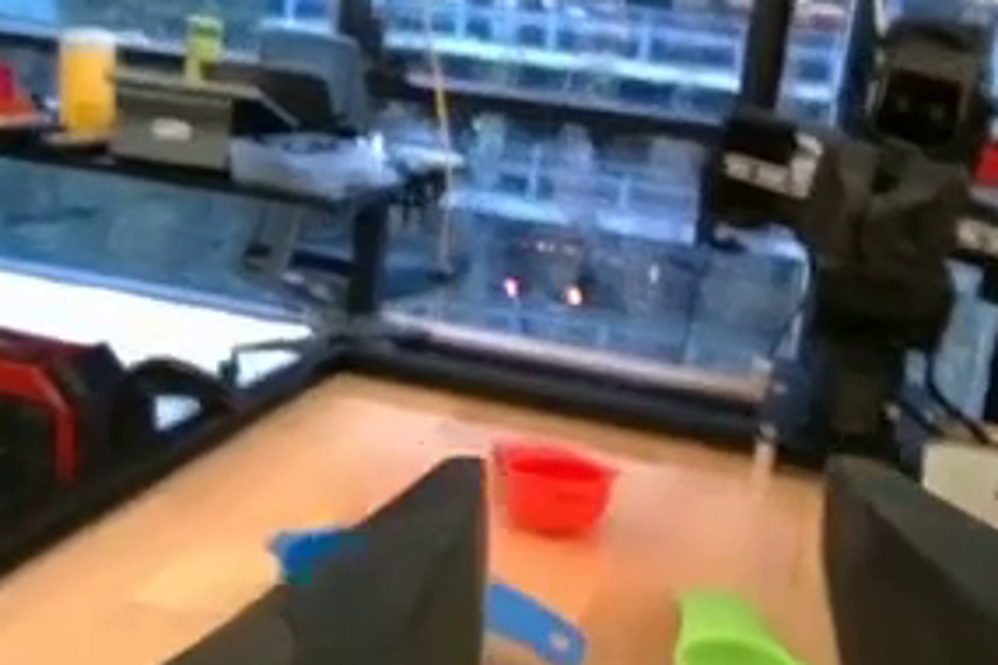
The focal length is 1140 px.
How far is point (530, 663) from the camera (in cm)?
48.8
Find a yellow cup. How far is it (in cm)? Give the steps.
Pixel: (89, 43)
Opposite edges: (85, 29), (85, 134)
Size in the image = 134 − 29 = 105 px
Real size ≈ 21.1 cm
Distance from the camera = focal length × real size ÷ size in the image = 1140 × 21.1 ÷ 105 = 229.1 cm
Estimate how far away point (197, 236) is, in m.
3.547
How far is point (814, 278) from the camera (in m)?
0.736
